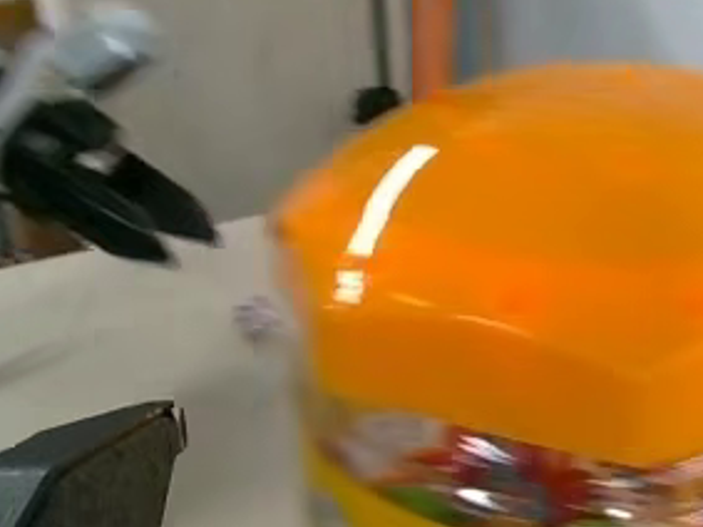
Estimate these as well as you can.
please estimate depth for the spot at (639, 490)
15.4 centimetres

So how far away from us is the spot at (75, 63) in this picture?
47.7 centimetres

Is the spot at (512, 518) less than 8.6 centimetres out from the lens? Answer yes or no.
no

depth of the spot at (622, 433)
14.4 centimetres

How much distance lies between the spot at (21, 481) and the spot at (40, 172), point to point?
42.0 centimetres

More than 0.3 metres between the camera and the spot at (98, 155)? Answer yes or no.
yes

